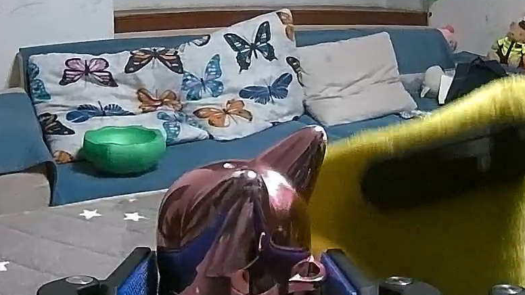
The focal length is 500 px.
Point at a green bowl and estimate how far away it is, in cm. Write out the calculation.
Position in the image: (129, 150)
Opposite edges: (82, 150), (165, 150)
Size in the image = 165 - 82 = 83 px
Real size ≈ 25.2 cm
Depth = focal length · real size / size in the image = 500 · 25.2 / 83 = 151.8 cm
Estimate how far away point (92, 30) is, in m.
1.966
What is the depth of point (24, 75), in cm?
176.8
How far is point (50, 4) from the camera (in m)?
1.857
